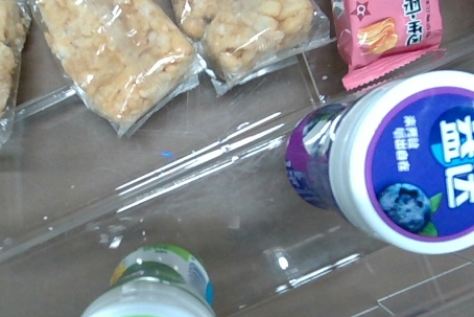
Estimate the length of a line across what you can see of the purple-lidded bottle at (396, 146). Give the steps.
Physical size ≈ 4.9 cm
Edge pixels: (396, 81), (396, 245)
Size in pixels = 245 - 81 = 164 px
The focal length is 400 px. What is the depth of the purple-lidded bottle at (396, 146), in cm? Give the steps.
Depth = focal length · physical size / size in pixels = 400 · 4.9 / 164 = 12.0 cm
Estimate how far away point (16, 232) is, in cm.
29.3
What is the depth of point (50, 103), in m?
0.280
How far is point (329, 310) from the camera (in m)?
0.299
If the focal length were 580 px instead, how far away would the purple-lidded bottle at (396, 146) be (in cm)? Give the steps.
Depth = focal length · physical size / size in pixels = 580 · 4.9 / 164 = 17.3 cm
